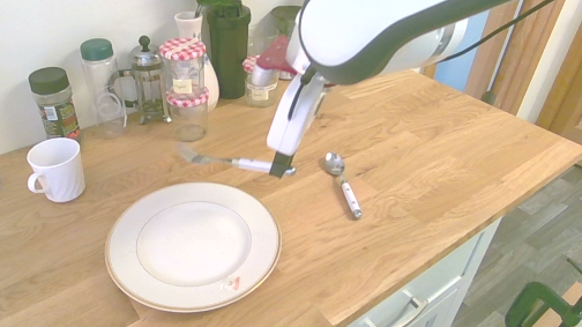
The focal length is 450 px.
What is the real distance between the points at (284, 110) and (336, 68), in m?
0.118
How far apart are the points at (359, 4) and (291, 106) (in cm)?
14.4
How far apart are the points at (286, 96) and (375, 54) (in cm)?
14.7
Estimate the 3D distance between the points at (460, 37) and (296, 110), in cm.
16.7
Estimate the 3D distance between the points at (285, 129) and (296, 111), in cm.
2.4
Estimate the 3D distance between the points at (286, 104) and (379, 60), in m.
0.145
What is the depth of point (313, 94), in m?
0.499
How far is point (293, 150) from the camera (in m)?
0.503
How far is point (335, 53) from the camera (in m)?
0.366
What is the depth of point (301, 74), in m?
0.511
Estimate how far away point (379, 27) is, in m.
0.341
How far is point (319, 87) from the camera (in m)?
0.515
